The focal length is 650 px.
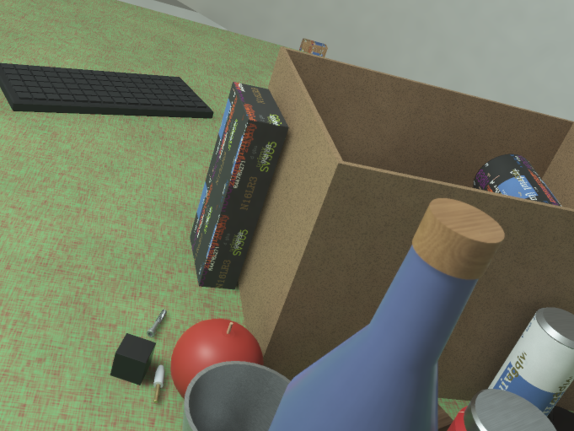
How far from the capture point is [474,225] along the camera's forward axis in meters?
0.243

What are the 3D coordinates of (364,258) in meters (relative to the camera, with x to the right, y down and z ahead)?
(0.062, 0.034, 0.515)

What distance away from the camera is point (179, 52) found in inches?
49.35

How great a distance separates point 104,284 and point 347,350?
391 millimetres

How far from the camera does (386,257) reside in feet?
1.701

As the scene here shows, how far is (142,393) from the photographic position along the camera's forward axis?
0.518 meters

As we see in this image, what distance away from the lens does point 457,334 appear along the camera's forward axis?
58.0 centimetres

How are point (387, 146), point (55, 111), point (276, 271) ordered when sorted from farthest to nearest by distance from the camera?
point (55, 111) → point (387, 146) → point (276, 271)

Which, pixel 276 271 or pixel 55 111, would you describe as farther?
pixel 55 111

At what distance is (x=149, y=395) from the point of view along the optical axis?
518mm

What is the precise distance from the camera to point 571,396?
0.658 meters

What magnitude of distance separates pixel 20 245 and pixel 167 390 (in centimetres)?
22.0

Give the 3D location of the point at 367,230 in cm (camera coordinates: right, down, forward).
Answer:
(6.2, 1.2, 50.1)

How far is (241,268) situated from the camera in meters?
0.656

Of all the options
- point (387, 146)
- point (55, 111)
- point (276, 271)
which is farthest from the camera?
point (55, 111)

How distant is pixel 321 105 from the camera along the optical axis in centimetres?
71.8

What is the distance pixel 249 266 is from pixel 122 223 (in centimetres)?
15.9

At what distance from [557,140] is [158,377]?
55.9 centimetres

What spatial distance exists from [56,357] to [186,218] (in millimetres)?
269

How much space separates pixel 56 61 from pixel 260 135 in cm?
59.7

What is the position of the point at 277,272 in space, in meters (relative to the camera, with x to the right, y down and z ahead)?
(-0.008, 0.049, 0.557)

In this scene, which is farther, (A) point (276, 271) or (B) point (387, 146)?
(B) point (387, 146)
